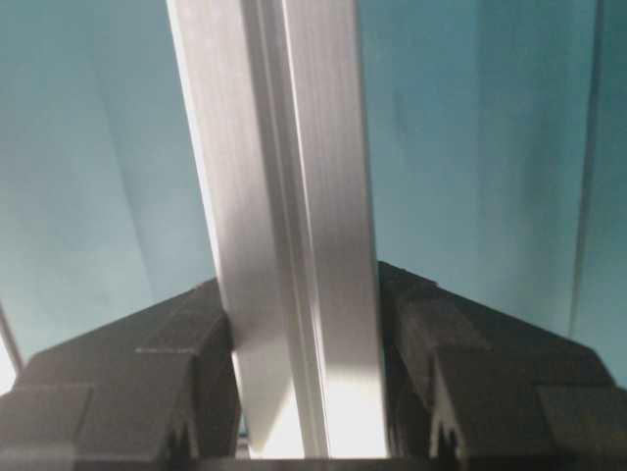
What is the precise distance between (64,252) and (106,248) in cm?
3.5

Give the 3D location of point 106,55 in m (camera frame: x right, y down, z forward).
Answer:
(-0.137, -0.128, 0.430)

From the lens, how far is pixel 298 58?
105 millimetres

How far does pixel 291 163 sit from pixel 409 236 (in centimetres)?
37.7

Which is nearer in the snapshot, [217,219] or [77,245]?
[217,219]

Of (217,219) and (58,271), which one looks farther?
(58,271)

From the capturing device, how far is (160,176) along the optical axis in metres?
0.47

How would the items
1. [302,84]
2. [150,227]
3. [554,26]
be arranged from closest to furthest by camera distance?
[302,84] < [554,26] < [150,227]

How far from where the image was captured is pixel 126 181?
470 millimetres

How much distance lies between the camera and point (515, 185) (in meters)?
0.45

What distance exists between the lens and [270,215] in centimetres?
11.2

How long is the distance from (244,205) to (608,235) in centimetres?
42.0

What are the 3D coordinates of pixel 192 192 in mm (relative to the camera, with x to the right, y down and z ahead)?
(-86, -38, 470)

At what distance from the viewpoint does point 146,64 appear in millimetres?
431

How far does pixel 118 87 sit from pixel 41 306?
0.660 feet

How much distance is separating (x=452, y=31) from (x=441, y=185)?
106mm

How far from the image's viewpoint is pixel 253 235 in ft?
0.37

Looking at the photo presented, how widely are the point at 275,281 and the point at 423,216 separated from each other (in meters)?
0.37

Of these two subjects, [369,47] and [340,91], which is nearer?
[340,91]

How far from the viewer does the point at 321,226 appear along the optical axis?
0.376 ft

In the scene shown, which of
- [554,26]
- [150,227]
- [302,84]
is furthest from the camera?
[150,227]

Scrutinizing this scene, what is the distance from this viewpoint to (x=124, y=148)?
46.0 centimetres

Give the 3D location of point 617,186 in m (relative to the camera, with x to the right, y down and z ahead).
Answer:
(0.216, -0.040, 0.446)
